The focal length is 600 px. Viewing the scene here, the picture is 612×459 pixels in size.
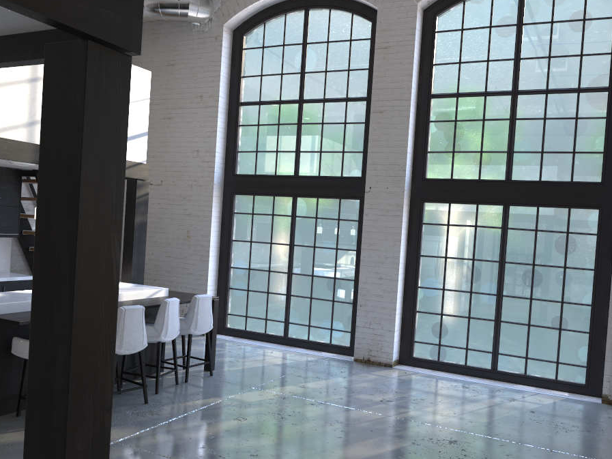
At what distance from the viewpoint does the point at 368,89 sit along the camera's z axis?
8.42 metres

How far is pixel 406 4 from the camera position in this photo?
7941mm

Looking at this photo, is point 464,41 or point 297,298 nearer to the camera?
point 464,41

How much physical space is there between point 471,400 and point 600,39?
4.47m

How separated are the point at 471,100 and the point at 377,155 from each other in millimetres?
1382

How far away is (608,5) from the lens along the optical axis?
715 cm

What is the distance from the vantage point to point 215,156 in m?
9.25

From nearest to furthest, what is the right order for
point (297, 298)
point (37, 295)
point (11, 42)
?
point (37, 295)
point (11, 42)
point (297, 298)

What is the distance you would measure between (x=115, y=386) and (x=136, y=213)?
6.76 feet

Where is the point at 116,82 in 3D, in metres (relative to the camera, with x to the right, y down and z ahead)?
(-0.51, -0.39, 1.64)

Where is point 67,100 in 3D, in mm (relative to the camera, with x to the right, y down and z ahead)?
(-615, -333, 1574)

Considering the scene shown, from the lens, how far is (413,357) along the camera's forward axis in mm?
8039

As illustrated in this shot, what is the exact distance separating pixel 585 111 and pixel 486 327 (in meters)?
2.87

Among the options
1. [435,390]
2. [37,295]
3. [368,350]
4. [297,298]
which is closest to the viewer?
[37,295]

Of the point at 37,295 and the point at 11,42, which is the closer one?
the point at 37,295

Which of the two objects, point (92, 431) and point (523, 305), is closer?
point (92, 431)

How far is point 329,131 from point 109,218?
728 cm

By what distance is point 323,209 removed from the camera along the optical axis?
8757 millimetres

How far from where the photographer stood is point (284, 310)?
900cm

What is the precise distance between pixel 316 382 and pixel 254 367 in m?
0.92

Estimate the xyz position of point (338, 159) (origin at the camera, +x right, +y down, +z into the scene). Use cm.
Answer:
(47, -100, 866)

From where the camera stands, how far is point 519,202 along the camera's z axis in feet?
24.5

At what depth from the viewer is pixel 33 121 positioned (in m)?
5.87
